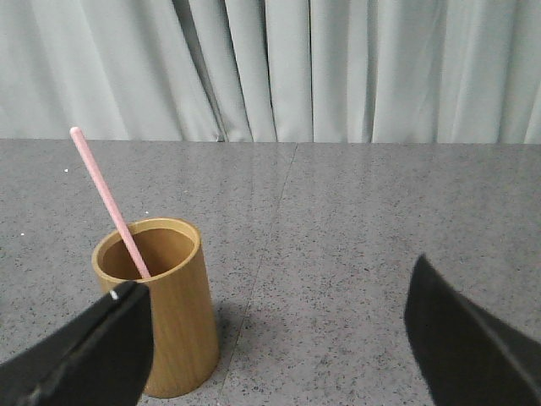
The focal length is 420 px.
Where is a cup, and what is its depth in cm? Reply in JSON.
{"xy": [187, 353], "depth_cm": 33.8}
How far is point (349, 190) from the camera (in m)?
0.630
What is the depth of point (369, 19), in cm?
67.8
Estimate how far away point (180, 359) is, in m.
0.337
